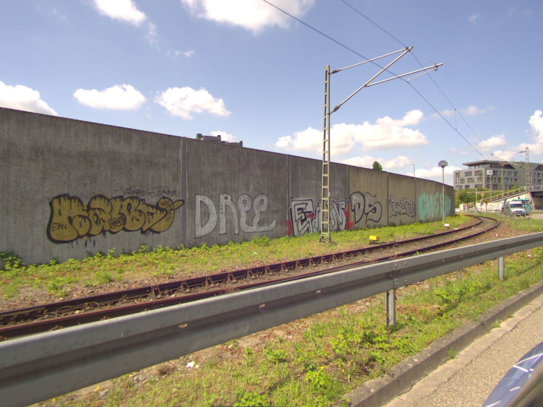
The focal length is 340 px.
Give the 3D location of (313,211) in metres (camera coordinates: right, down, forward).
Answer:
(2.19, 0.43, 18.18)

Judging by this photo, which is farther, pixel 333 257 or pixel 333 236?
pixel 333 236

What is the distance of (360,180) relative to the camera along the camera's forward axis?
73.3 ft

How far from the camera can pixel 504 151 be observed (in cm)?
3773

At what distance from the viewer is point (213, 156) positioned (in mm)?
13339

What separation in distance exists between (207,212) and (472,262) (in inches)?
349

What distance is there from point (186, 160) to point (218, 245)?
10.8 feet

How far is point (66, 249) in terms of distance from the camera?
31.0 feet

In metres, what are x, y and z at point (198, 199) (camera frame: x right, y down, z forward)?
(-2.82, -0.13, 12.77)

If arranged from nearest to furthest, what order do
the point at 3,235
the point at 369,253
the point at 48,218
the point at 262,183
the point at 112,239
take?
the point at 3,235
the point at 48,218
the point at 112,239
the point at 369,253
the point at 262,183

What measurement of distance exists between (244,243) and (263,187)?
9.58ft

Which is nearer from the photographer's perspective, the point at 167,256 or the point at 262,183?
the point at 167,256

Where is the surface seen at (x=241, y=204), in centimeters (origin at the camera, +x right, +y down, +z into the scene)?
(-130, 3, 1440)

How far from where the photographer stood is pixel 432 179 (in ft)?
111

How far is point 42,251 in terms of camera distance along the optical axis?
8.99 m

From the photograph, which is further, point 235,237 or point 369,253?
point 235,237

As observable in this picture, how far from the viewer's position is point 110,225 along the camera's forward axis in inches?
408

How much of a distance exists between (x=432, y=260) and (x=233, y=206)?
24.8 ft

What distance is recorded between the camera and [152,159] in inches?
450

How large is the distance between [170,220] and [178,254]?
1.32 meters

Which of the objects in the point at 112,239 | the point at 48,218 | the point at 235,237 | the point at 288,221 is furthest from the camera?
the point at 288,221

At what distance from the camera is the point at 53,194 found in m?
9.20

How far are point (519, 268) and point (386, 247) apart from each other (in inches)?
241
